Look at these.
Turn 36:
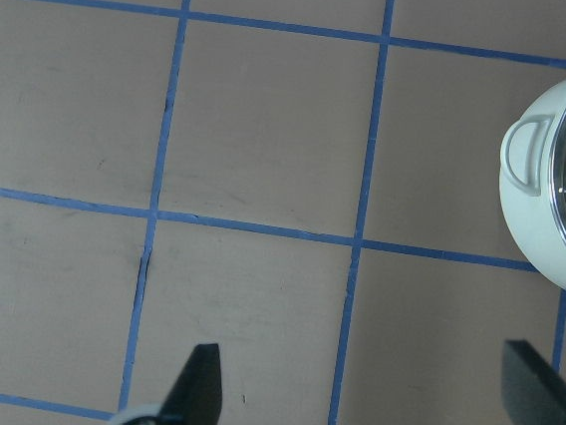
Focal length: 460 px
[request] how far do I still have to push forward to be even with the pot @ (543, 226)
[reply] about 10.1 inches
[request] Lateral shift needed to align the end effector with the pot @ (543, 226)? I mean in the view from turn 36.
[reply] right 7.4 inches
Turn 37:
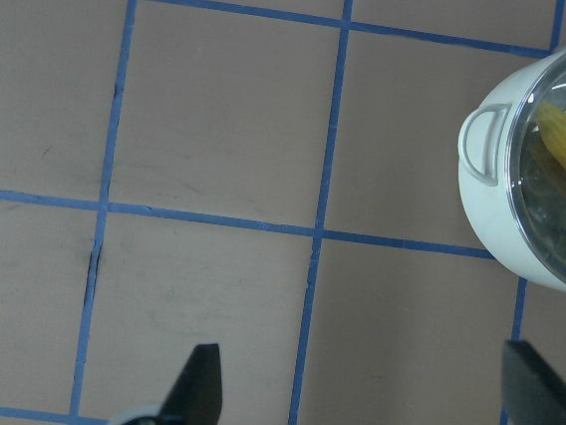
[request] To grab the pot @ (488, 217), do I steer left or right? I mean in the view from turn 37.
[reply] right
